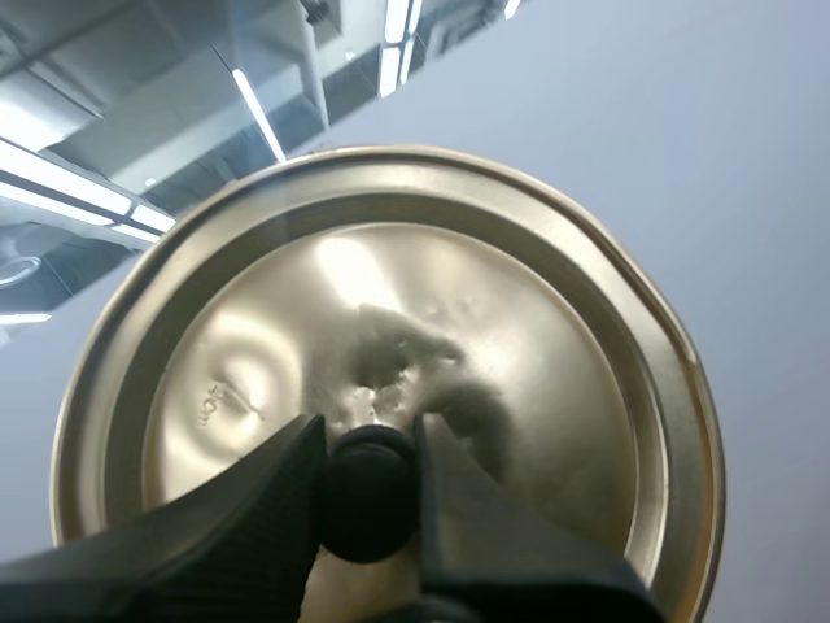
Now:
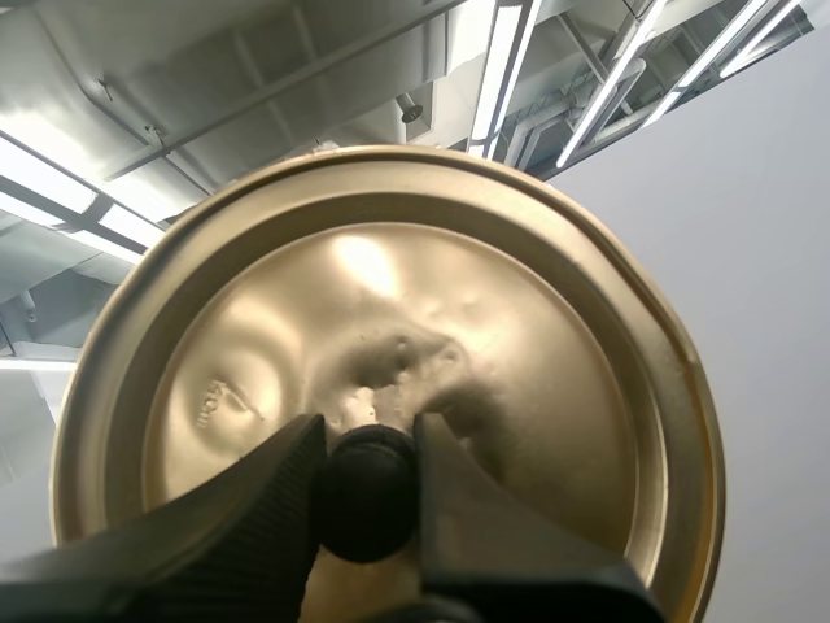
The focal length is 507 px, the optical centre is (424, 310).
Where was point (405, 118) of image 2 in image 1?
[310, 19]
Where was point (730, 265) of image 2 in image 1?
[637, 146]
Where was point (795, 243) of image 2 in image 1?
[697, 121]
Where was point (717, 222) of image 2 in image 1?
[624, 102]
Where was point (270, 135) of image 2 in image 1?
[156, 42]
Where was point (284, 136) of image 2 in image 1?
[174, 44]
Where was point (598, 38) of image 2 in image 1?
out of view
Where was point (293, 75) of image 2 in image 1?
out of view
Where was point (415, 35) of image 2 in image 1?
out of view
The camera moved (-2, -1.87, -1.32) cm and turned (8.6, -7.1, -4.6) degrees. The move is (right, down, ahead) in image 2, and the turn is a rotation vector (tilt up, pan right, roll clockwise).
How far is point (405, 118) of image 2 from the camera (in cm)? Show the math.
Same point in image 1: (310, 19)
Lens distortion: small
With the camera's turn undone = (310, 19) rotated by (-8.6, 7.1, 4.6) degrees = (399, 112)
Parallax in x = 399 - 405 = -6 px, too small to triangulate
Depth ~ 152.2 cm
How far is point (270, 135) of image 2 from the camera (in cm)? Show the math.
Same point in image 1: (156, 42)
Lens distortion: small
With the camera's turn undone = (156, 42) rotated by (-8.6, 7.1, 4.6) degrees = (262, 128)
Parallax in x = 262 - 270 = -8 px, too small to triangulate
Depth ~ 137.2 cm
